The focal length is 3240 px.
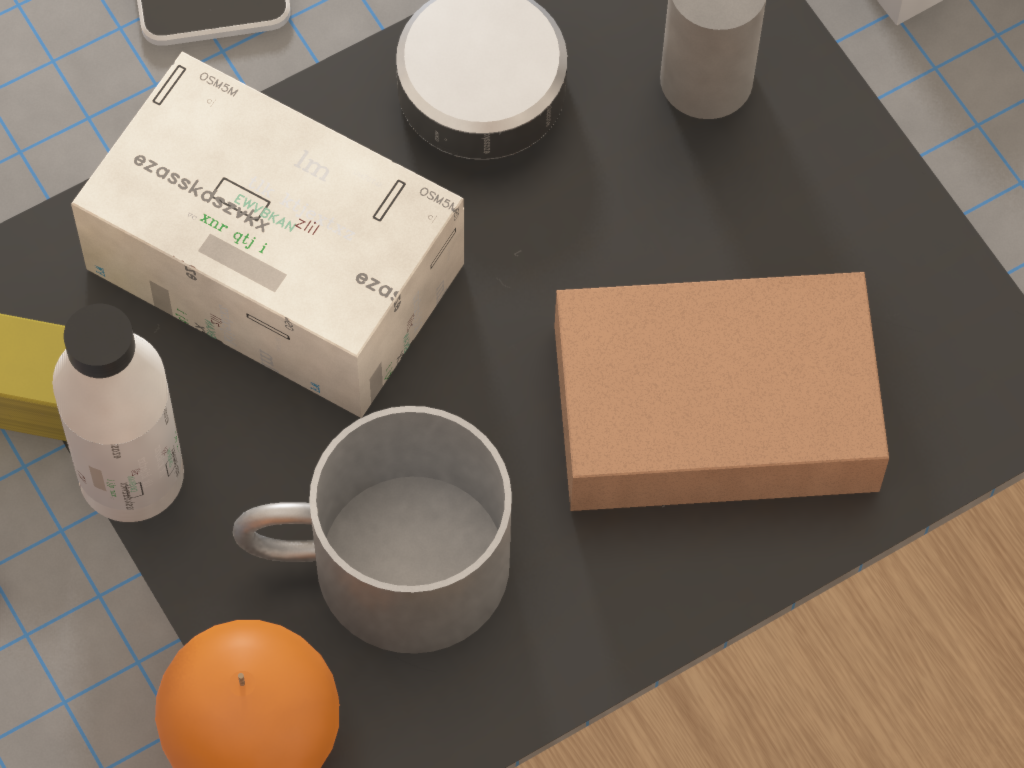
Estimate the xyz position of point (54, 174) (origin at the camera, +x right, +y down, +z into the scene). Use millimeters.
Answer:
(-228, -104, 1616)

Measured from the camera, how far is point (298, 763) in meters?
1.43

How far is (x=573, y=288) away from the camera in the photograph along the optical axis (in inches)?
62.66

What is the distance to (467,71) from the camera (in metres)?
1.60

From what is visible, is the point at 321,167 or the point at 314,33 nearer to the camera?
the point at 321,167

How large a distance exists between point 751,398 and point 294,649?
25.0 centimetres

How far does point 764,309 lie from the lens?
5.059ft

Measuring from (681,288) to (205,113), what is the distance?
242mm

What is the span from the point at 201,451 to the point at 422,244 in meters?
0.15

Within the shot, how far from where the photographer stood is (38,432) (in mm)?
1549

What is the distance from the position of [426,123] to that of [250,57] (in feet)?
0.35

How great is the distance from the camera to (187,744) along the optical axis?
142.6 centimetres

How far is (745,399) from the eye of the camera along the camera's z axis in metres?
1.52

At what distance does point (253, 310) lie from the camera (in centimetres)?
151.9

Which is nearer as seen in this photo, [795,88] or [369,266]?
[369,266]

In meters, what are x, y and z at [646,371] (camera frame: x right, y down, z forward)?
(0.063, -0.006, 1.528)
